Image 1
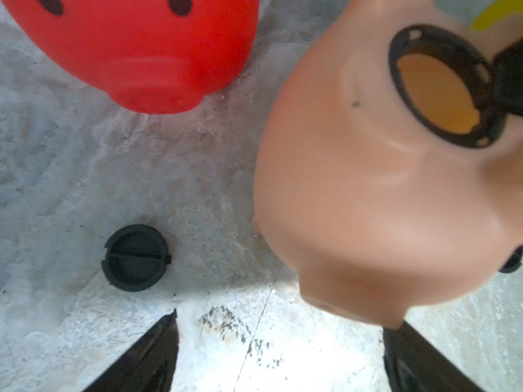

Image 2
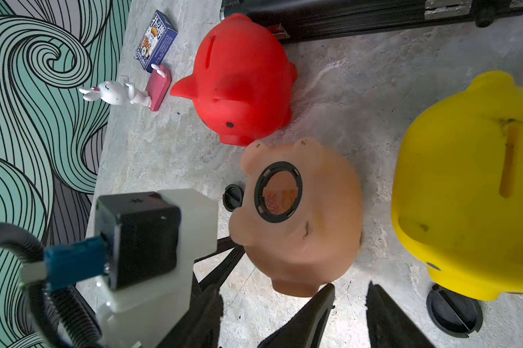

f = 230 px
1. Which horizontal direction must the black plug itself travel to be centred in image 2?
left
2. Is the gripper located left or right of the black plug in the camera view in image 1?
right
